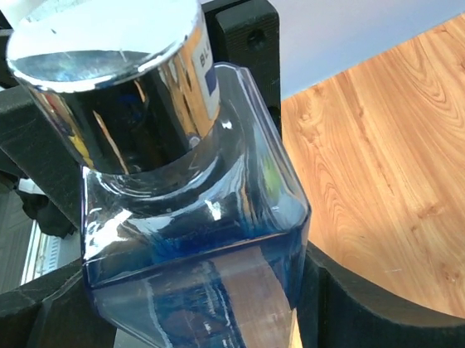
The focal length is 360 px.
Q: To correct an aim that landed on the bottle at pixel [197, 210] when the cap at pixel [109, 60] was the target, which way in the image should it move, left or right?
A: left
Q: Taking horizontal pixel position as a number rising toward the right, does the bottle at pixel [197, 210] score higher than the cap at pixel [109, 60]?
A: yes
